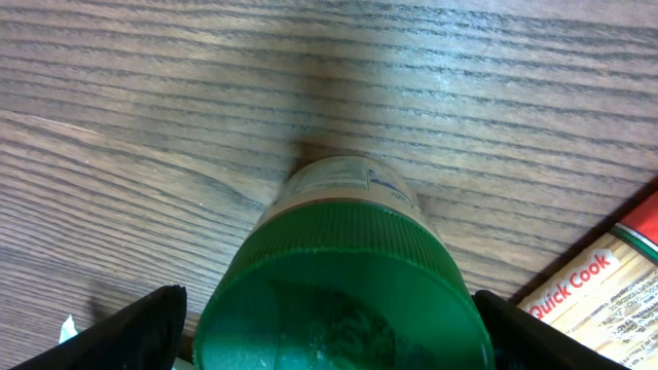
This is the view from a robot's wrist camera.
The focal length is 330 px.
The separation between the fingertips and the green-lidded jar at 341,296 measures 3.0 centimetres.
